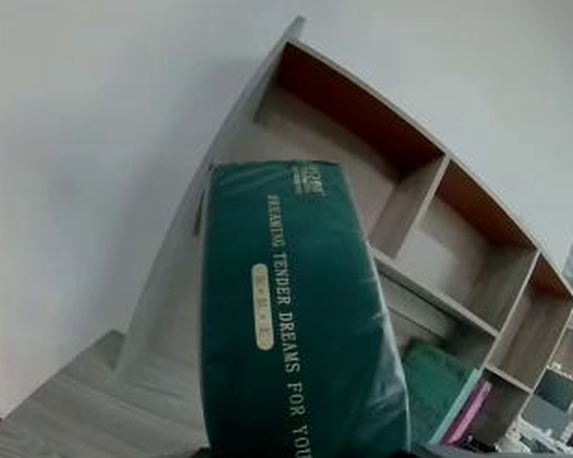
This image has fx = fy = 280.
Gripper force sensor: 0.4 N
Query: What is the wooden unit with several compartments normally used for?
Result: It is normally used for storing and displaying things such as books.
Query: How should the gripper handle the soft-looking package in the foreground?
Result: Grip it gently around its sides so that the wrapping isn't crushed or torn.
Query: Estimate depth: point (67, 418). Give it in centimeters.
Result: Approx. 21.4 centimeters
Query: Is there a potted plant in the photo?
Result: No, there is no potted plant in view.
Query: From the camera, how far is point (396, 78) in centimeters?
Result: Approx. 56.9 centimeters
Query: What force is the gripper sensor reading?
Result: 0.4 N
